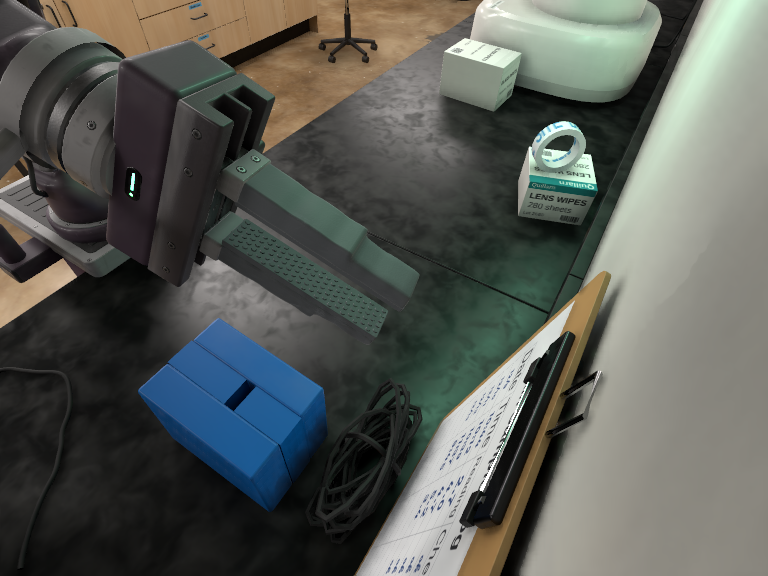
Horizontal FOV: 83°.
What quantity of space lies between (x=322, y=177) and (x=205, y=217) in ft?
2.114

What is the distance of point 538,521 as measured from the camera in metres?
0.171

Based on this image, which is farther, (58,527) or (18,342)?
(18,342)

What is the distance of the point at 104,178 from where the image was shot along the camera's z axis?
7.96 inches

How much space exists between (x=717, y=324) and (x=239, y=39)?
3.628 meters

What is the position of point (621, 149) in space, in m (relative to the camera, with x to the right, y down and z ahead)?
(0.511, -0.298, 0.931)

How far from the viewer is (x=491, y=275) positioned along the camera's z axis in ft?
2.224

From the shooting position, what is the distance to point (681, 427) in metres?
0.087

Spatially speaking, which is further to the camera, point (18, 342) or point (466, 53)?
point (466, 53)

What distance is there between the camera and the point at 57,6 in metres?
2.103

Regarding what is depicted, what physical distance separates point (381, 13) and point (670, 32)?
3.378 metres

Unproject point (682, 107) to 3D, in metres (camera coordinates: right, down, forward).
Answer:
(0.277, -0.168, 0.402)

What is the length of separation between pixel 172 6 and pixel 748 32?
315.0 cm

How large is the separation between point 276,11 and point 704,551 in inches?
153.87

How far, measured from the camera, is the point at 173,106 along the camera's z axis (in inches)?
6.83

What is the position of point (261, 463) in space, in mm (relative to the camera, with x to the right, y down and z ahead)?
(-104, 149, 366)

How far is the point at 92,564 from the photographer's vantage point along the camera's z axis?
16.35 inches

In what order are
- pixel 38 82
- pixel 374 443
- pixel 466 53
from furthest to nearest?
pixel 466 53 > pixel 374 443 > pixel 38 82

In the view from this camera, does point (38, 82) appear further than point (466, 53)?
No

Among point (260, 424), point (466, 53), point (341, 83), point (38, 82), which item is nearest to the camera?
point (38, 82)

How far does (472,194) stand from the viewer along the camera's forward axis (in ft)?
2.666

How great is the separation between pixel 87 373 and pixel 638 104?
1265 millimetres

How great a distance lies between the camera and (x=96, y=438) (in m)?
0.494
